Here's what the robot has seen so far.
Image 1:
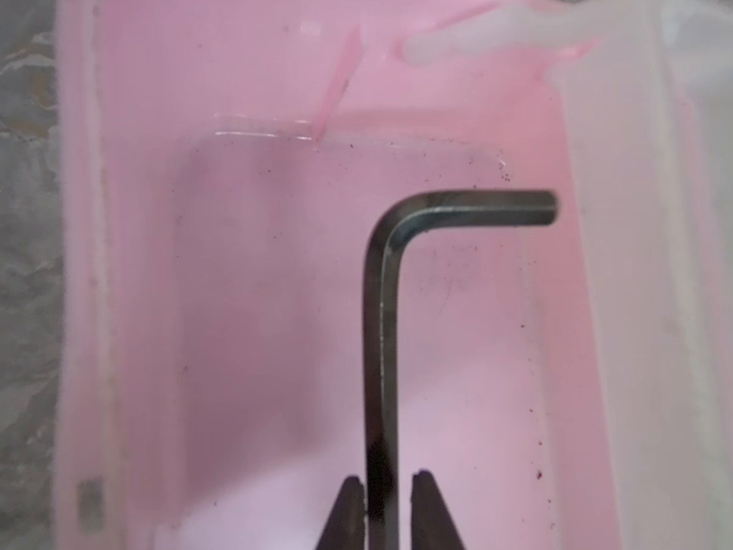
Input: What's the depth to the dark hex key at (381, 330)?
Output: 94 mm.
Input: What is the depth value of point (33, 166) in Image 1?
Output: 123 mm.
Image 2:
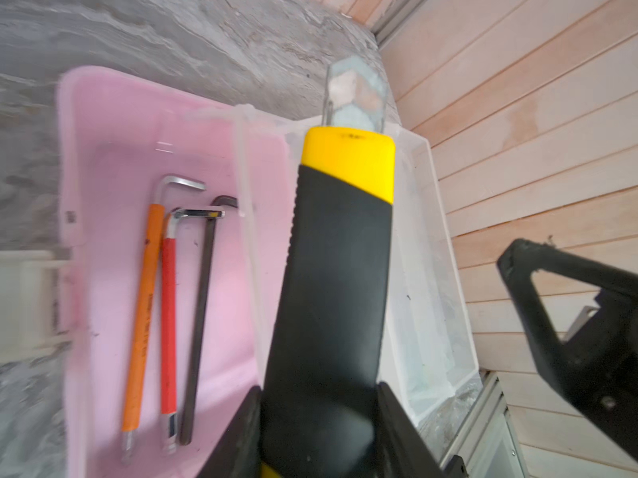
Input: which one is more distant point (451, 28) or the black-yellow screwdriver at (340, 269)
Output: Point (451, 28).
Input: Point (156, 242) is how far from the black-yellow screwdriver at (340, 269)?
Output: 196 mm.
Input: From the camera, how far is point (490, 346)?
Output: 572 mm.
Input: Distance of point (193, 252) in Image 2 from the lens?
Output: 244 mm.
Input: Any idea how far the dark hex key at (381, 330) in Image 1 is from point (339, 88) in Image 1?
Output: 70 mm.
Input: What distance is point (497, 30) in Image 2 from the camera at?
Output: 476 mm.
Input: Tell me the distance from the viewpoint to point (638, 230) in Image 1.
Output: 77 mm.
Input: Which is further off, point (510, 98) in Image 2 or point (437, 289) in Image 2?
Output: Point (510, 98) in Image 2.
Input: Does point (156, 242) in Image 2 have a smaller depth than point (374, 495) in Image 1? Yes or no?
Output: No.
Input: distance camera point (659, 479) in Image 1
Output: 74 mm.
